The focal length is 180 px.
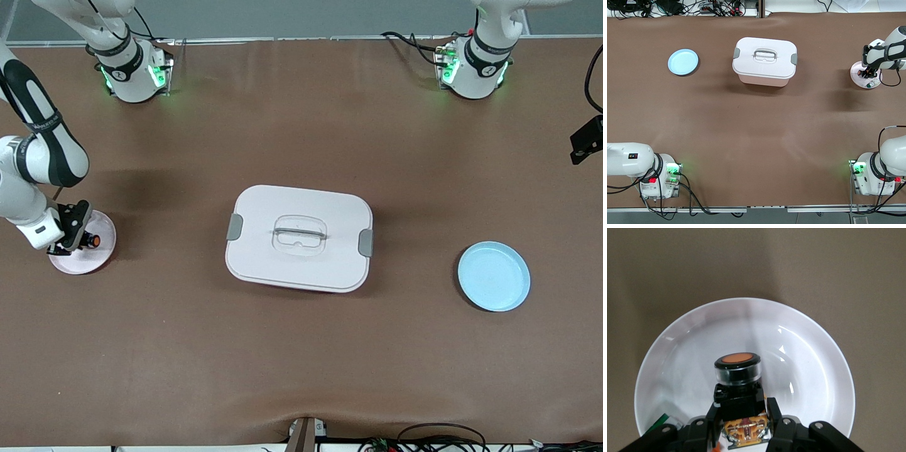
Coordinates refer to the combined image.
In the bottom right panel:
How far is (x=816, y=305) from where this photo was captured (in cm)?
16.1

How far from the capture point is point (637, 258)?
0.153 m

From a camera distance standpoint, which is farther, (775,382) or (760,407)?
(775,382)

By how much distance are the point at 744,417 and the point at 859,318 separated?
131 millimetres

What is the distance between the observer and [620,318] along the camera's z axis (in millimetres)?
159

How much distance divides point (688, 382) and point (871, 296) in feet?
0.599

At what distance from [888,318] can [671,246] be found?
20.3 centimetres

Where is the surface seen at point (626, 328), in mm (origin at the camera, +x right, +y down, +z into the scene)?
(-117, -11, 160)

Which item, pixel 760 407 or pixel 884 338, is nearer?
pixel 760 407

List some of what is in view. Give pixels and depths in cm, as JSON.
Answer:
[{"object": "orange switch", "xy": [738, 382], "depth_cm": 12.3}]

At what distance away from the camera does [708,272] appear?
0.156 metres

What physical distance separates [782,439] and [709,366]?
94 millimetres

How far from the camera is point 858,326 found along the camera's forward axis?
6.45 inches

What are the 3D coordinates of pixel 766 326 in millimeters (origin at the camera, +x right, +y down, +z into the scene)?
(8, -12, 157)

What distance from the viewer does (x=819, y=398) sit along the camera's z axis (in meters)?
0.165

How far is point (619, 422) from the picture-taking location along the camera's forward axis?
17.0 centimetres

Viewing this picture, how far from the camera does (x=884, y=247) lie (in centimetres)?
15.6
